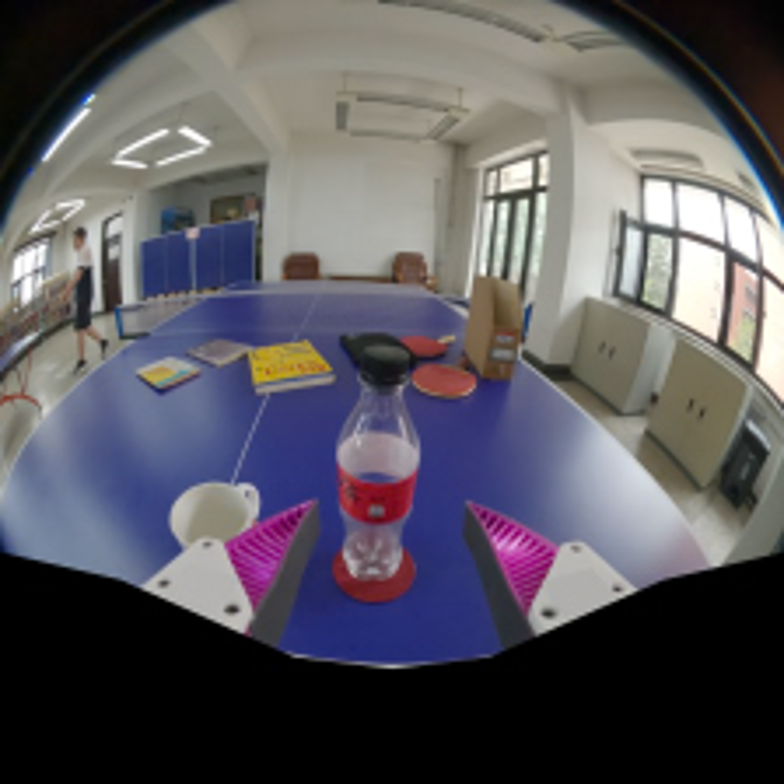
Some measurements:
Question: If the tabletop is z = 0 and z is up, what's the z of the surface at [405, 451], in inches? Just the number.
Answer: 7.2

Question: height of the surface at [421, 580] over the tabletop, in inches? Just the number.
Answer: 0.0

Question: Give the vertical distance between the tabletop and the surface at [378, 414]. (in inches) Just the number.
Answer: 8.3

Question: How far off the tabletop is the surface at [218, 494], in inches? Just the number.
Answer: 3.2

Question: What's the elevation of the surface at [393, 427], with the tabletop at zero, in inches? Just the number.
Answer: 8.0

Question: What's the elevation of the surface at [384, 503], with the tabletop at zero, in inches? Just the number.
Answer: 5.7

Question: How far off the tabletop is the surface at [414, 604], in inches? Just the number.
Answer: 0.0

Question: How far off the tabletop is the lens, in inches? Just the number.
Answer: 12.2

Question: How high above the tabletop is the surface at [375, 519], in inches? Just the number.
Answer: 5.1

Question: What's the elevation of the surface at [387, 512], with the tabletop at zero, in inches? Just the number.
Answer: 5.3

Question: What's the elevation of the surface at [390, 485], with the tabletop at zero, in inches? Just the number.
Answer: 6.4

